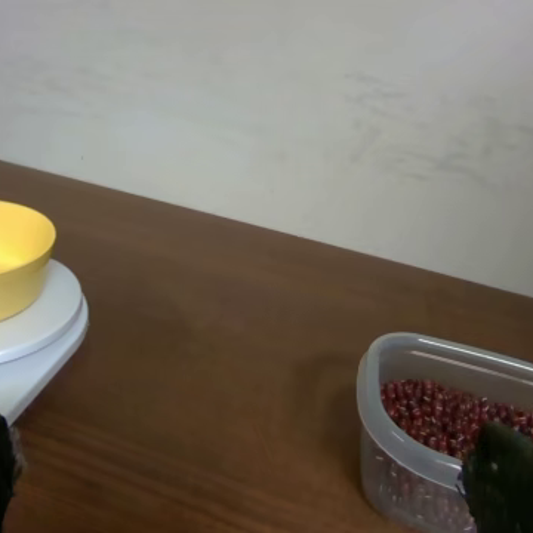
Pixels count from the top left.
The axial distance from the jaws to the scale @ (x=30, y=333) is 20 centimeters.
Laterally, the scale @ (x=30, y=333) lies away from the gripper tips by 15 centimeters left.
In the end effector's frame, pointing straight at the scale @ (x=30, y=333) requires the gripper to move down.
